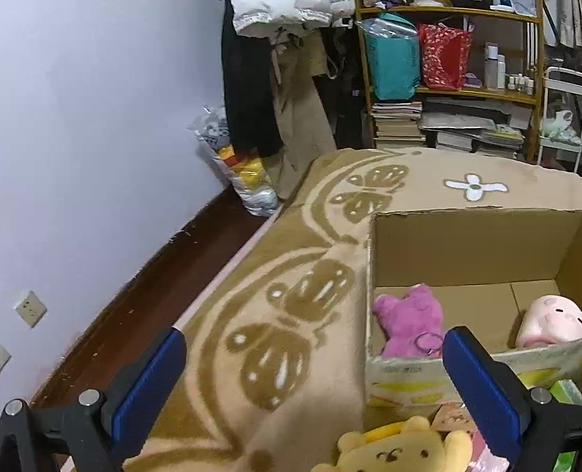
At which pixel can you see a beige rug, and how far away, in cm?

<268, 294>, 38.9cm

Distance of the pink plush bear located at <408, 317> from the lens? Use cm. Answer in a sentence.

The distance between the lens and the pink plush bear located at <408, 317> is 26.0cm.

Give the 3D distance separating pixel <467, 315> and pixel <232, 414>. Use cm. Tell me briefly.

Straight-line distance, pixel <467, 315> to pixel <232, 414>: 26.6cm.

